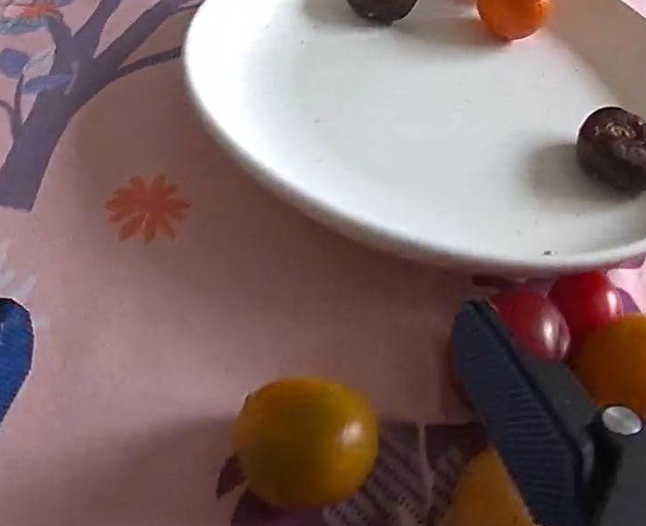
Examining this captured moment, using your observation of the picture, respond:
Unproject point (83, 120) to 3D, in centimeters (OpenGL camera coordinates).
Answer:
(-11.1, 6.4, -23.4)

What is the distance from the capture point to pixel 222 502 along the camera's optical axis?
148 millimetres

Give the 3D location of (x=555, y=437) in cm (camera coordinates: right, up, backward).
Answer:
(3.7, -2.8, -7.9)

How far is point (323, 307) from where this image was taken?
0.188 metres

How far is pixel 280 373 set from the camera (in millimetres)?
173

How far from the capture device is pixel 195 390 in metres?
0.167

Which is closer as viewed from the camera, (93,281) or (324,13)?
(93,281)

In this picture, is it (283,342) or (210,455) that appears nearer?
(210,455)

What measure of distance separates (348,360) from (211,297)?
5.1 centimetres

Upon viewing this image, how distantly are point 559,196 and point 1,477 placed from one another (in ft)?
0.737

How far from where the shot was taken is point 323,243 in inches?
7.96

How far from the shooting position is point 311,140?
8.80 inches

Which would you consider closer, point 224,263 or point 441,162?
point 224,263

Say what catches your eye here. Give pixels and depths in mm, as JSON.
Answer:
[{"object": "white plate", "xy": [339, 139], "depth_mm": 226}, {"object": "yellow-orange fruit", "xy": [306, 441], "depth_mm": 132}, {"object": "pink-clothed worktop", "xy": [86, 139], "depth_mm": 227}]

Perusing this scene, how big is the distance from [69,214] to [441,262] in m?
0.142

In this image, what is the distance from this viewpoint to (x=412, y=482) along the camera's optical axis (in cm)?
15.5

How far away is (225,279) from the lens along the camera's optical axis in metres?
0.191

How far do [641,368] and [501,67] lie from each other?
187 millimetres
